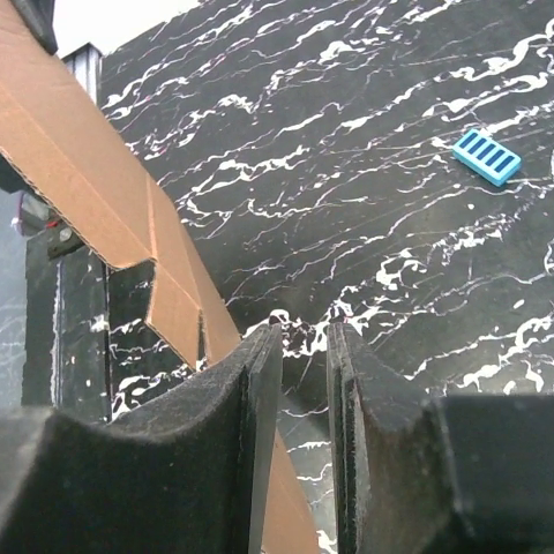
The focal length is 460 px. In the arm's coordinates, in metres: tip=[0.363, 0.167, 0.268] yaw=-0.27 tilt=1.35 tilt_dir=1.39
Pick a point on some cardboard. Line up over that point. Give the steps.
Cardboard: at (27, 104)
Where the gripper would land: (416, 431)
Error right in the picture ~ -0.079 m
Error up in the picture ~ 0.071 m
Picture right, in the arm's axes = (cos(yaw), sin(yaw)) = (cos(-0.27), sin(-0.27)) = (0.964, -0.267)
Picture up, in the arm's axes = (-sin(yaw), cos(yaw)) = (0.267, 0.964)
Move = error right * picture right + error up * picture up = -0.079 * (0.964, -0.267) + 0.071 * (0.267, 0.964) = (-0.057, 0.090) m
Goal = tip + move = (0.363, 0.167) + (-0.057, 0.090) = (0.306, 0.257) m
Length of the move = sqrt((-0.057)**2 + 0.090**2) = 0.107 m
Lined up before the move (within 0.02 m)? 0.107 >= 0.02, so no
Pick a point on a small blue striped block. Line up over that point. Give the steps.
Small blue striped block: at (476, 150)
Where the gripper would land: (416, 431)
Error right in the picture ~ 0.082 m
Error up in the picture ~ 0.244 m
Picture right, in the arm's axes = (cos(yaw), sin(yaw)) = (cos(-0.27), sin(-0.27)) = (0.964, -0.267)
Picture up, in the arm's axes = (-sin(yaw), cos(yaw)) = (0.267, 0.964)
Move = error right * picture right + error up * picture up = 0.082 * (0.964, -0.267) + 0.244 * (0.267, 0.964) = (0.144, 0.213) m
Goal = tip + move = (0.363, 0.167) + (0.144, 0.213) = (0.507, 0.380) m
Length of the move = sqrt(0.144**2 + 0.213**2) = 0.257 m
Lined up before the move (within 0.02 m)? 0.257 >= 0.02, so no
